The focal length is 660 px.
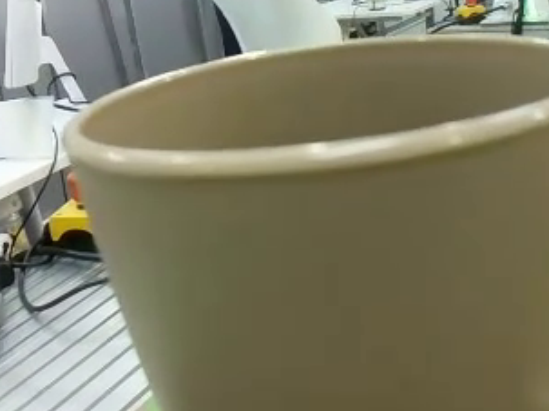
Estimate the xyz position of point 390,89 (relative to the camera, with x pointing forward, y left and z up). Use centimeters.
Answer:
(12.8, -2.3, 2.3)

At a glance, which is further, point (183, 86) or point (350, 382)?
point (183, 86)

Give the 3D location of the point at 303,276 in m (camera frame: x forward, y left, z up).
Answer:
(0.070, -0.003, -0.008)

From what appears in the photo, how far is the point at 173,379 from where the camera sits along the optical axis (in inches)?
3.54

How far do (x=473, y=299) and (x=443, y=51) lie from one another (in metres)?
0.07

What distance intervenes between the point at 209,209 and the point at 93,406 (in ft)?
1.64

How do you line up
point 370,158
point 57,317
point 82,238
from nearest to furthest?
point 370,158, point 57,317, point 82,238

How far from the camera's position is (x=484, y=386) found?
0.08 meters

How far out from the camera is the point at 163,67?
13.338 ft

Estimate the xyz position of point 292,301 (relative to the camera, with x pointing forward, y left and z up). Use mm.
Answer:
(72, -2, -11)

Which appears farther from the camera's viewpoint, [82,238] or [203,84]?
[82,238]

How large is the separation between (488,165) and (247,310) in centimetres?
3.2

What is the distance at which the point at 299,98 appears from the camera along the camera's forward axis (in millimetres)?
129

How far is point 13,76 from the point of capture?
793 mm

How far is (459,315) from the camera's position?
0.235 feet

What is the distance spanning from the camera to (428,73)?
4.90 inches

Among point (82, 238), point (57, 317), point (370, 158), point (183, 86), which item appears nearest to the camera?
point (370, 158)

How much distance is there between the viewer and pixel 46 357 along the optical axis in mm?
590

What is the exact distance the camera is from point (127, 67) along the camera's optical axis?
3.80m

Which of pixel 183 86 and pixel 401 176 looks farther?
pixel 183 86

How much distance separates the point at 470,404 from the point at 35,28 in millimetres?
899

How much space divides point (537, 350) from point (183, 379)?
4.8 centimetres

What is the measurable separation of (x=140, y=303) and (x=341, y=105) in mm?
64
